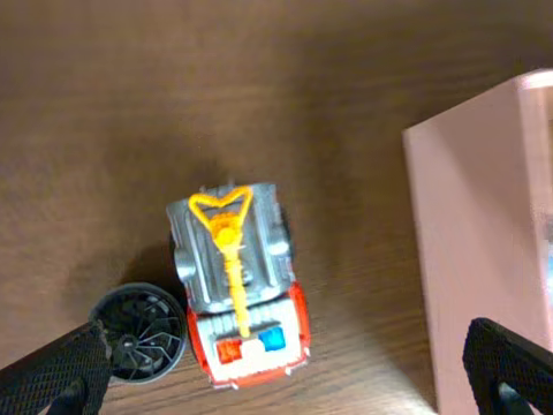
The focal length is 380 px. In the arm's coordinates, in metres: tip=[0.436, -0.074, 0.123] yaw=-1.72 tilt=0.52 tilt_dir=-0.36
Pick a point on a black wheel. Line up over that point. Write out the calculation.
Black wheel: at (141, 315)
Where the gripper would land: (270, 295)
Offset right in the picture ≈ -0.066 m
Offset up in the picture ≈ -0.019 m
Picture right, in the arm's axes = (cos(yaw), sin(yaw)) = (cos(-1.72), sin(-1.72)) = (-0.149, -0.989)
Picture up, in the arm's axes = (-sin(yaw), cos(yaw)) = (0.989, -0.149)
Move = offset right * picture right + offset up * picture up = -0.066 * (-0.149, -0.989) + (-0.019) * (0.989, -0.149) = (-0.009, 0.068) m
Target = tip + move = (0.436, -0.074) + (-0.009, 0.068) = (0.427, -0.006) m
Length of the move = sqrt((-0.009)^2 + 0.068^2) = 0.069 m
Lined up before the move (within 0.02 m)? 0.069 >= 0.02, so no
